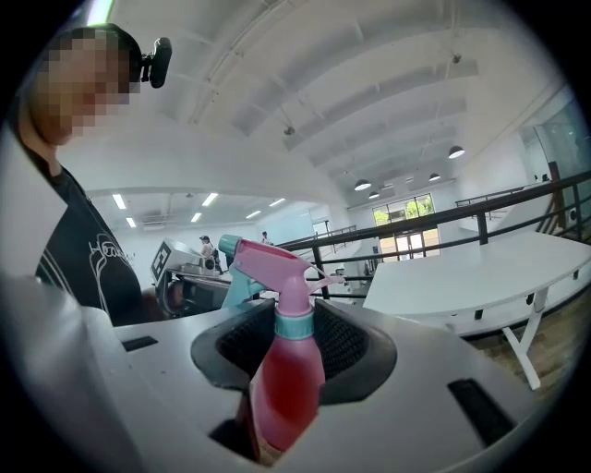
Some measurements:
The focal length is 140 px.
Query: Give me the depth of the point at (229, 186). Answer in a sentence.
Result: The camera's distance to the point at (229, 186) comes out to 2.73 m.
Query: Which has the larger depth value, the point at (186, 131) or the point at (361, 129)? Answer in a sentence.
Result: Comparing how far the point at (186, 131) and the point at (361, 129) are from the camera, the farther is the point at (361, 129).
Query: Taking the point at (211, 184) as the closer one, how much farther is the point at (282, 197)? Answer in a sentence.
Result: The distance from the camera to the point at (282, 197) exceeds that to the point at (211, 184) by 1.66 m.
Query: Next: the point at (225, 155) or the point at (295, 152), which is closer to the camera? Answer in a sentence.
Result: From the camera's viewpoint, the closer of the point at (225, 155) and the point at (295, 152) is the point at (225, 155).
